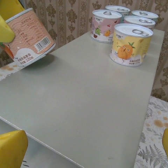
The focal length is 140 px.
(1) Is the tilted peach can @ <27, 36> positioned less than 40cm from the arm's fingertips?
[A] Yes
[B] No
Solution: A
